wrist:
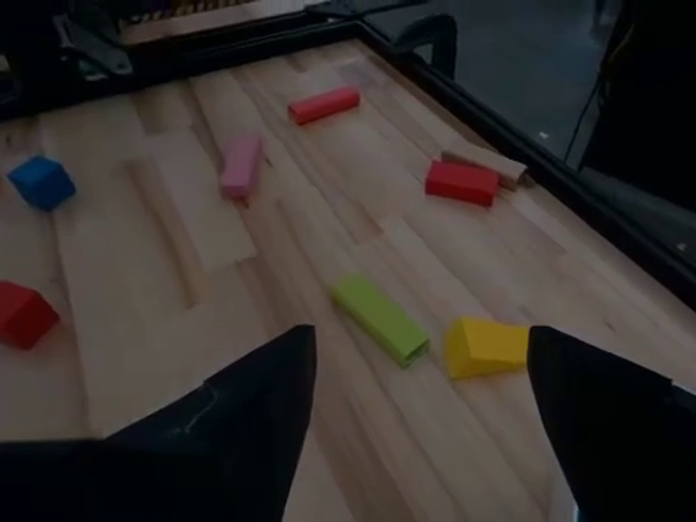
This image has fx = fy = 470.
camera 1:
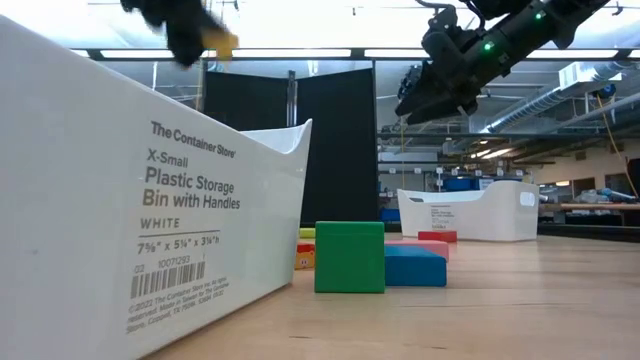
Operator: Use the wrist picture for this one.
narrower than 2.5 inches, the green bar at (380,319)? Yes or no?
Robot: Yes
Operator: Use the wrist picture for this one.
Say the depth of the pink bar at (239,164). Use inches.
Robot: 16.6 inches
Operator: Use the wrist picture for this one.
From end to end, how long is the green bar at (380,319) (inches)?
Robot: 3.0 inches
